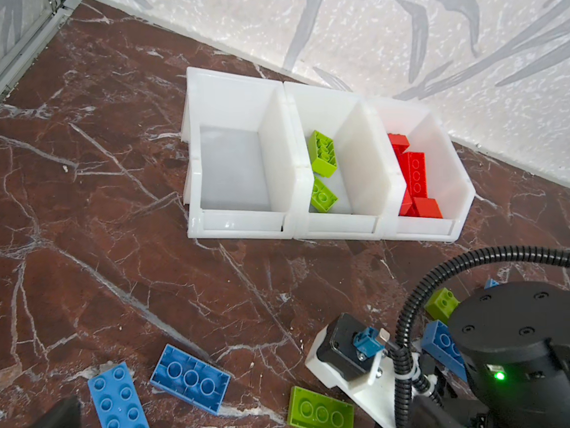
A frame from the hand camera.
what depth is the surface at (280, 390) at
Reply in plain English. Answer: It's roughly 32.7 centimeters from the lens.
What depth does the camera see the surface at (538, 130) at? Reply in plain English. Answer: That's 68.4 centimeters.
Please report the distance between the lens and the surface at (13, 386). Reply in plain English. Answer: The camera is 24.4 centimeters from the surface at (13, 386).
Taking the surface at (140, 268) as the closer one, how much farther is the surface at (546, 278)? Reply in plain English. Answer: Around 23.3 centimeters deeper.
Q: distance between the surface at (538, 130) and the surface at (280, 390)? Reply in plain English. Answer: approx 65.8 centimeters
Give the depth of the surface at (394, 423) relative to the camera. Reply in plain English. Answer: It's 23.7 centimeters away.
I need to know: is the surface at (302, 222) over 69 centimeters from the camera? Answer: No.
Taking depth into account, what's the distance between the surface at (394, 423) and the surface at (13, 386)? Reply in plain English. Answer: The distance is about 29.7 centimeters.
